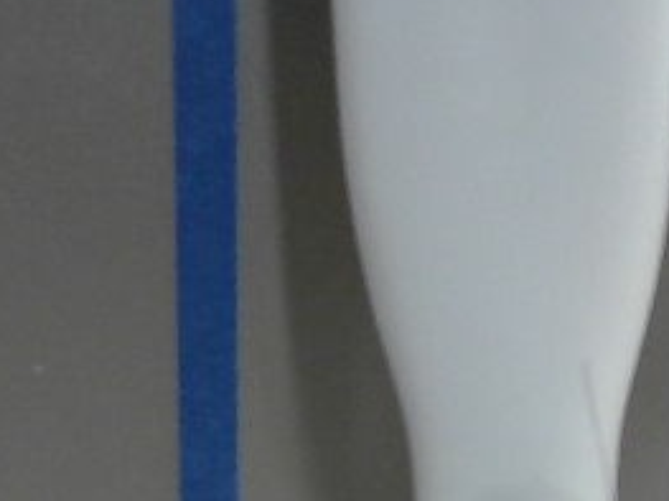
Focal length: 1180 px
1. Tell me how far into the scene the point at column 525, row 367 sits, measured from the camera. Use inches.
5.5in
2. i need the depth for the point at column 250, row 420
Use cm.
19.9cm
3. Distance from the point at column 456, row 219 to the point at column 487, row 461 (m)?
0.030m
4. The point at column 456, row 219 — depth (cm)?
14.3cm
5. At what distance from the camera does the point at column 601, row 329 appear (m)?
0.142m
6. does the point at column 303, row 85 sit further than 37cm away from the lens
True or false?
False
